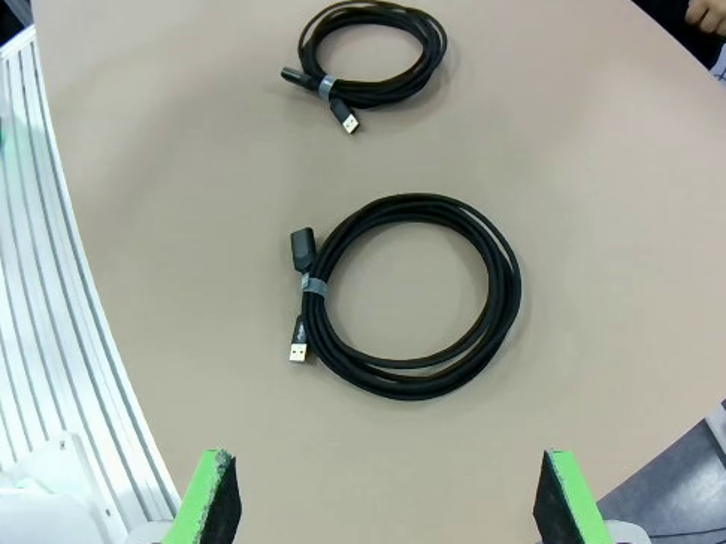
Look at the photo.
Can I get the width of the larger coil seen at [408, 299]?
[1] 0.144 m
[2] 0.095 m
[1]

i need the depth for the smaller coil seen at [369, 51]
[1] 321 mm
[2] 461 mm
[2]

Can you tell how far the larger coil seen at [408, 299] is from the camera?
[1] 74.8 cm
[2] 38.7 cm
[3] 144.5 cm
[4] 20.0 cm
[2]

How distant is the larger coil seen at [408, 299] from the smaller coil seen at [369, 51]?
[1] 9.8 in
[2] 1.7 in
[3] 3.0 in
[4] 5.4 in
[1]

